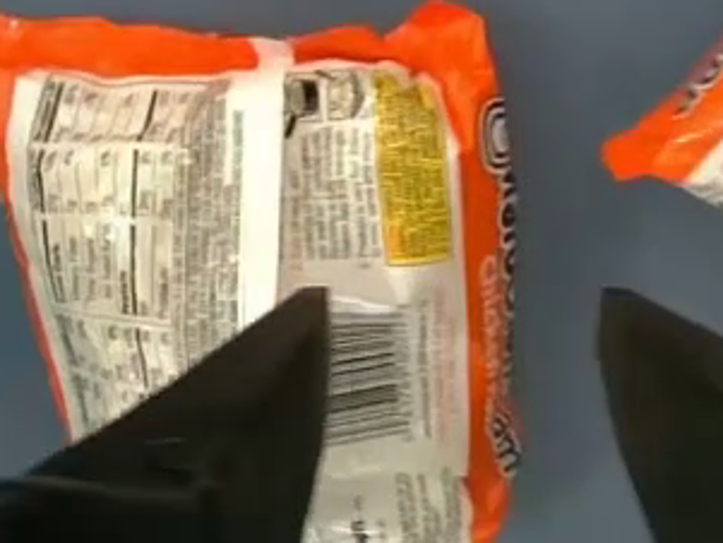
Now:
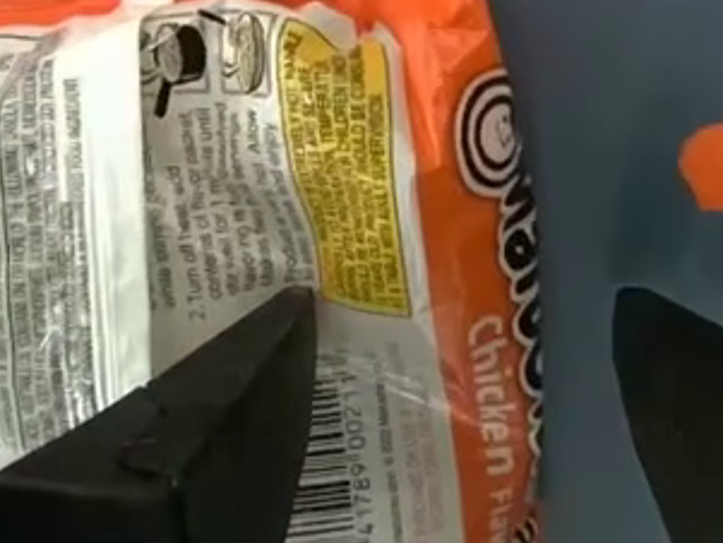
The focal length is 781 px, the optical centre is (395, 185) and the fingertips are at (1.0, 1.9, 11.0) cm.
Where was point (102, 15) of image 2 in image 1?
[250, 70]
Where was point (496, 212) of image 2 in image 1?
[498, 186]
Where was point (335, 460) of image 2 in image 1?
[387, 370]
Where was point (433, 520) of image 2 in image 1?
[450, 407]
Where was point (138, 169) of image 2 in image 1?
[277, 167]
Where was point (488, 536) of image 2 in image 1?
[484, 417]
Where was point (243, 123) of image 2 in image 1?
[347, 136]
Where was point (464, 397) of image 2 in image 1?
[477, 317]
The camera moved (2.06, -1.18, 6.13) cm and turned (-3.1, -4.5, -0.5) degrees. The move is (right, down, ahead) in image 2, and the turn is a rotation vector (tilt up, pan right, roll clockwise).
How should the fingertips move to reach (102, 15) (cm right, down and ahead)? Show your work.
Match in image 1: (250, 70)
Lens distortion: small
Corrected for the turn = (250, 70) rotated by (3.1, 4.5, 0.5) degrees = (313, 27)
Shift in x = 313 - 102 = 211 px
Pixels from centre = 313 - 395 = -82 px
Depth = (focal length * move right - pixels from centre * move ahead) / shift = (781 * 2.06 - (-82) * 6.13) / 211 = (1608.86 - (-502.66)) / 211 = 2111.52 / 211 = 10.0 cm
Right of the camera = (x - centre x) * depth / focal length = (102 - 395) * 10.0 / 781 = -3.8 cm
Down from the camera = (y - centre y) * depth / focal length = (15 - 185) * 10.0 / 781 = -2.2 cm
From the fingertips = (right, down, depth) - fingertips = (-3.8, -2.2, 10.0) - (1.0, 1.9, 11.0) = (-4.8, -4.1, -1.0) cm
If I closed now, would that point be between the fingertips? no
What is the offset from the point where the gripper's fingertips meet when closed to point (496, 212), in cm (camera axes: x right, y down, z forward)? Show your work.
Match in image 1: (498, 186)
Lens distortion: small
Corrected for the turn = (498, 186) rotated by (3.1, 4.5, 0.5) degrees = (562, 145)
Shift in y = 145 - 212 = -67 px
Pixels from centre = 145 - 185 = -40 px
Depth = (focal length * move down - pixels from centre * move ahead) / shift = (781 * (-1.18) - (-40) * 6.13) / (-67) = (-921.58 - (-245.2)) / (-67) = -676.38 / (-67) = 10.1 cm
Right of the camera = (x - centre x) * depth / focal length = (496 - 395) * 10.1 / 781 = 1.3 cm
Down from the camera = (y - centre y) * depth / focal length = (212 - 185) * 10.1 / 781 = 0.3 cm
From the fingertips = (right, down, depth) - fingertips = (1.3, 0.3, 10.1) - (1.0, 1.9, 11.0) = (0.3, -1.6, -0.9) cm
If I closed now, would that point be between the fingertips? maybe
